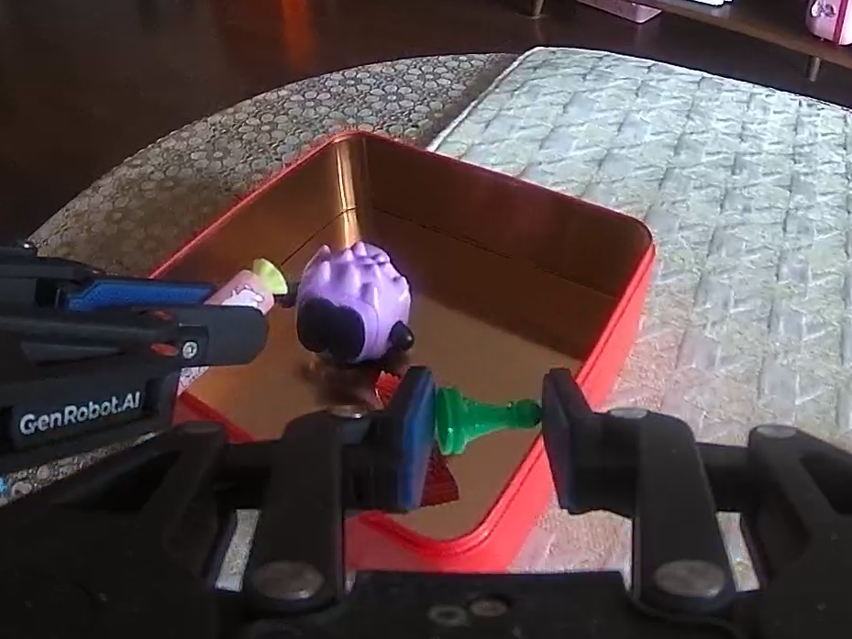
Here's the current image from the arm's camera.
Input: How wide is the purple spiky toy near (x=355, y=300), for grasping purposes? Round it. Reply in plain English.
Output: I'd estimate 2 inches.
